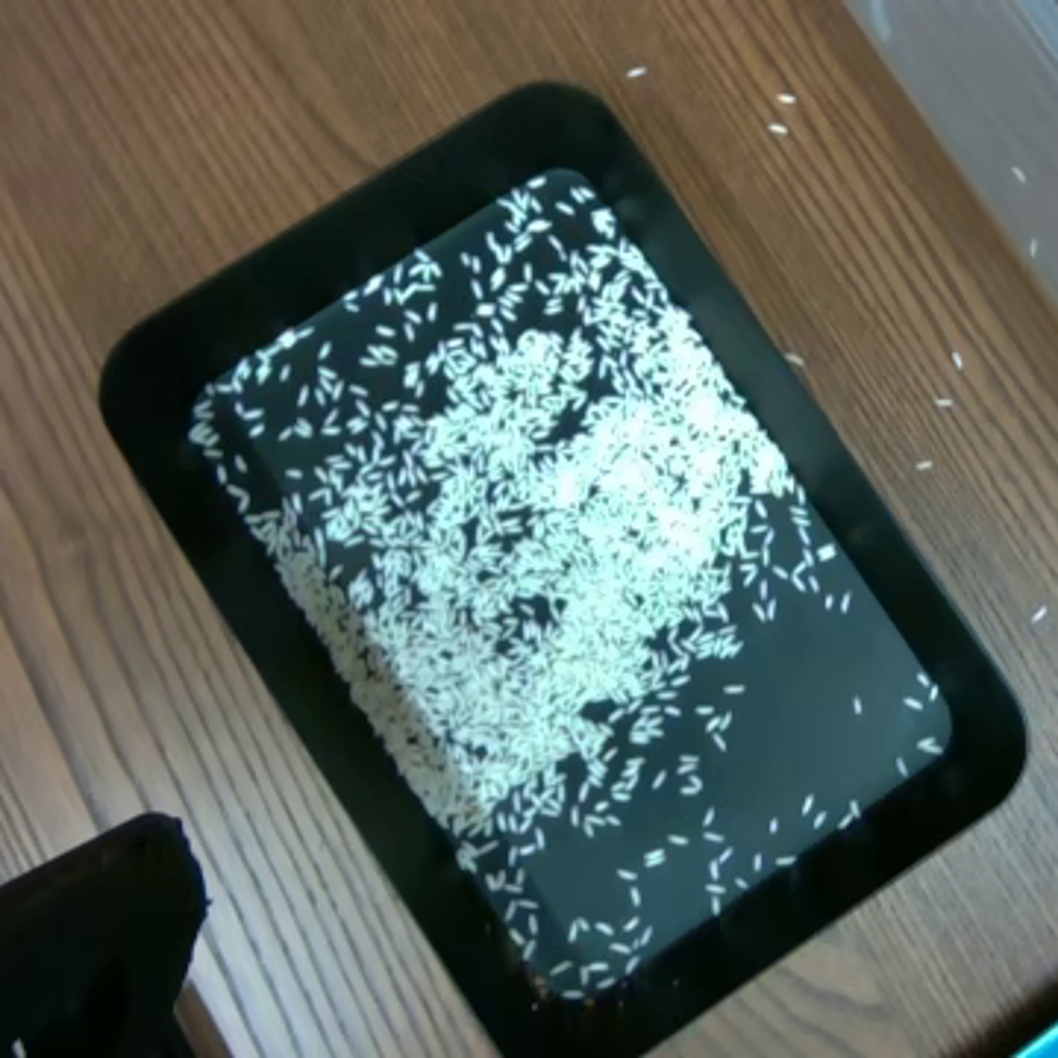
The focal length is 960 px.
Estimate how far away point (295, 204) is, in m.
0.340
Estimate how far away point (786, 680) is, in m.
0.325
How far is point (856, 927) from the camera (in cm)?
32.1
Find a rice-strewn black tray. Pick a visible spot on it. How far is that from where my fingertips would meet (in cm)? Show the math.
Where the fingertips would meet: at (642, 869), depth ≈ 9.5 cm
Rice-strewn black tray: at (874, 645), depth ≈ 32.6 cm
Forward = object depth - fingertip depth = 32.6 - 9.5 = 23.1 cm
Right of the fingertips ≈ 7.7 cm
Down from the fingertips ≈ 0.5 cm
Total distance = √(forward² + right² + down²) = √(23.1² + 7.7² + 0.5²) = 24.4 cm
